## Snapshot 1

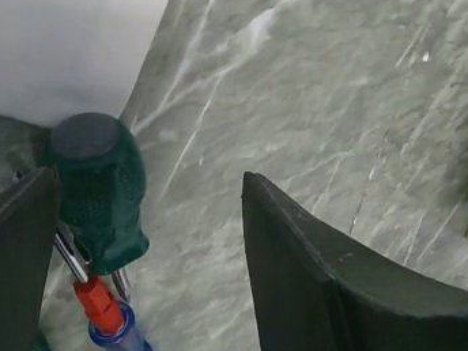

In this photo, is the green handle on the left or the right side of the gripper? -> Left.
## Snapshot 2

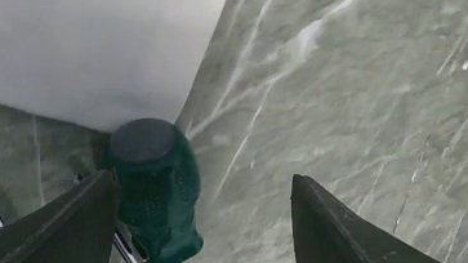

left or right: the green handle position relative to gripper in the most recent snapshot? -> Left.
